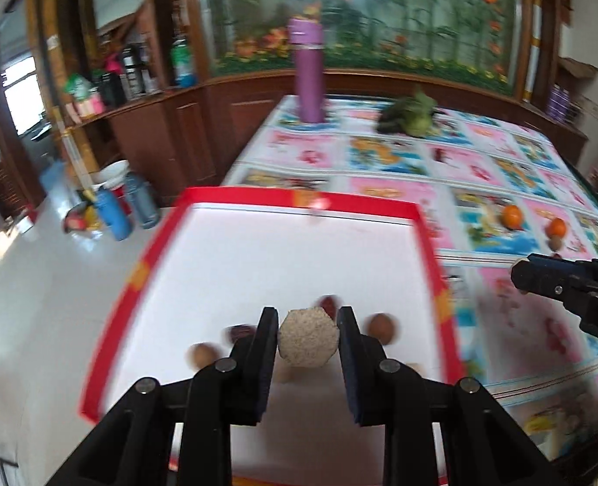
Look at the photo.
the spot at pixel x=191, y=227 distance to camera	28.0 cm.
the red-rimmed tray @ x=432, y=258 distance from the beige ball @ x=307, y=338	16.5 cm.
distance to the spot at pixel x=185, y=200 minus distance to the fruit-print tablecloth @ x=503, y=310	8.5 cm.
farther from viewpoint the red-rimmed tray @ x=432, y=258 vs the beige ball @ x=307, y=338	The red-rimmed tray.
